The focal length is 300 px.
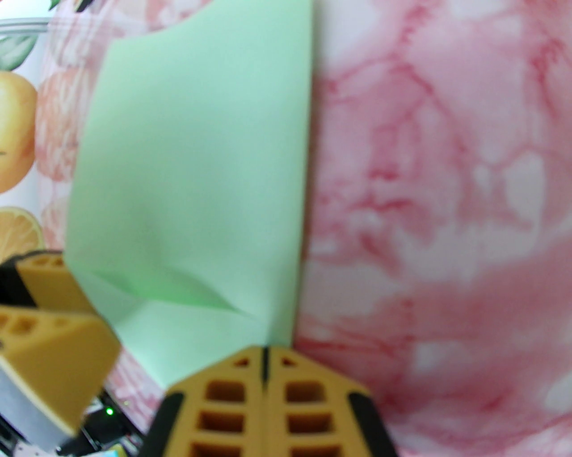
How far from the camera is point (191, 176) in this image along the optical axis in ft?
0.31

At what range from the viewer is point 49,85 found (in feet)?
0.98

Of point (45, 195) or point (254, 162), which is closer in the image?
point (254, 162)

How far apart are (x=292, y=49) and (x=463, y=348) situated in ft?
0.28

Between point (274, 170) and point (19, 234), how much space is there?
66.7 centimetres

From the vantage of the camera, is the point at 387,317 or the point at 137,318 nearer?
the point at 387,317

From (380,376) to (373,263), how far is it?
0.03 meters

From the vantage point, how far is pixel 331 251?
7.5 cm

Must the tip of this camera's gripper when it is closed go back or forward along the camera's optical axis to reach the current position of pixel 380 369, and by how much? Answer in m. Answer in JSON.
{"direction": "back", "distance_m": 0.020}

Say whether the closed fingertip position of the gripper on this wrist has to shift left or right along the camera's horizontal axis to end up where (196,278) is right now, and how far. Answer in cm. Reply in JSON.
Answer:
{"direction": "left", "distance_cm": 2.8}

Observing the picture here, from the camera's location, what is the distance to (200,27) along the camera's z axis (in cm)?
8.4

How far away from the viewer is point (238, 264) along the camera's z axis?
0.294 ft

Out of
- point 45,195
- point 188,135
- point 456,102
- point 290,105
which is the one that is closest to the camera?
point 456,102

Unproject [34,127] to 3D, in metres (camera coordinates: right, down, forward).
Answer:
(-0.513, -0.195, 0.459)

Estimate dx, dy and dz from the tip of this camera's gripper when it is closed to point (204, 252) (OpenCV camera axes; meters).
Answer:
(-0.024, -0.038, 0.006)

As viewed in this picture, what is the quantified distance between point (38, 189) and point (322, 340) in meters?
0.58

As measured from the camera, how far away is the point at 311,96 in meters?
0.07

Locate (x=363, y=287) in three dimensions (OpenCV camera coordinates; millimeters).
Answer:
(23, 17, 70)

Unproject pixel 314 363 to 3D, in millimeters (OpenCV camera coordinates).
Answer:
(12, 41, 77)

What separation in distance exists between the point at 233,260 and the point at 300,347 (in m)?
0.04

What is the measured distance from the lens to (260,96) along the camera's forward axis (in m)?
0.08

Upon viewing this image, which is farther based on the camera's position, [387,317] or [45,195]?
[45,195]

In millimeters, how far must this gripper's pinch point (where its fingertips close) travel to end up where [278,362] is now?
15

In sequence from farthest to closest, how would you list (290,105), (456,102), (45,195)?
1. (45,195)
2. (290,105)
3. (456,102)

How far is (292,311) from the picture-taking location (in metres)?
0.08

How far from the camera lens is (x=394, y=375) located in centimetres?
6.7

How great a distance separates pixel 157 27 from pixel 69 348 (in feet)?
0.43
